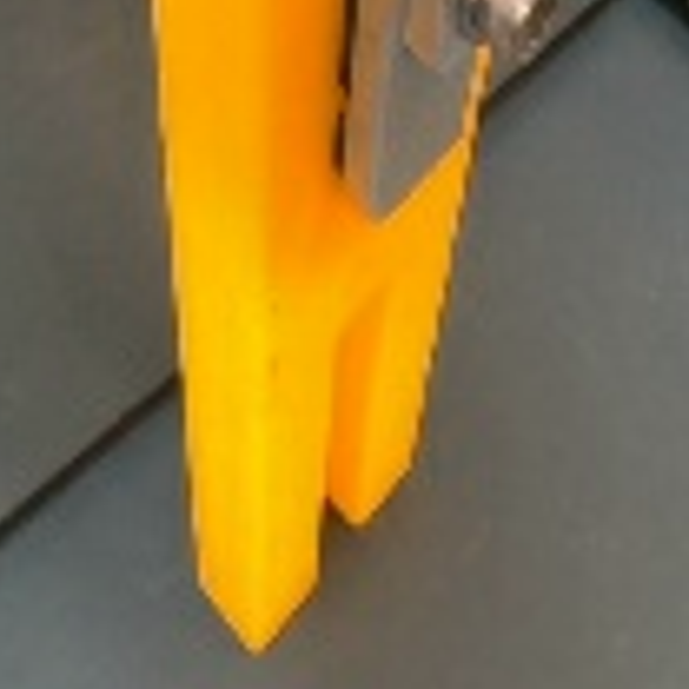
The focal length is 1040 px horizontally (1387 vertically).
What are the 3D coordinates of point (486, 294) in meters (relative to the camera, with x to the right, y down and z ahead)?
(0.037, -0.010, 0.275)

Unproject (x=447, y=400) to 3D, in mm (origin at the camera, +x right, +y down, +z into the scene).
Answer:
(25, 10, 259)

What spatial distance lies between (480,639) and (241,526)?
0.065 metres

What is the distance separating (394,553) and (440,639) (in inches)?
0.72

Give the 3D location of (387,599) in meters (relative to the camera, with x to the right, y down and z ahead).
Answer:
(0.009, 0.043, 0.236)

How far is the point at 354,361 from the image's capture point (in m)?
0.203

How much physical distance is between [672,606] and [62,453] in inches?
5.51

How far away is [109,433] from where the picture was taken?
25.1 centimetres

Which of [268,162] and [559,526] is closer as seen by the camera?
[268,162]

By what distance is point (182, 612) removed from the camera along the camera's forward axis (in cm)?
23.2

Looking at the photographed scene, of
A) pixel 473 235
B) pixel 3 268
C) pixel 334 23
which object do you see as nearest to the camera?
pixel 334 23

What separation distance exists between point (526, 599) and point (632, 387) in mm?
53

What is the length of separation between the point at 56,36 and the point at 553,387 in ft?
0.445

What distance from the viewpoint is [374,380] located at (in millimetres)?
202

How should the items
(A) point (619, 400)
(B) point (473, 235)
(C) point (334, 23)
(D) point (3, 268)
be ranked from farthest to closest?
(B) point (473, 235), (A) point (619, 400), (D) point (3, 268), (C) point (334, 23)

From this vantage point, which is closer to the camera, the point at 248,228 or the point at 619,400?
the point at 248,228

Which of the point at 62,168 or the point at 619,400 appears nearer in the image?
the point at 62,168

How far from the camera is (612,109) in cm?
30.6

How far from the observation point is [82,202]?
236 millimetres

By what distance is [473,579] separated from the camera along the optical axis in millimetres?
239

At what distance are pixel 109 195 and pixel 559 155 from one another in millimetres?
130

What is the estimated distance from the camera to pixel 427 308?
0.198m

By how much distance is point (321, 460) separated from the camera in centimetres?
19.9
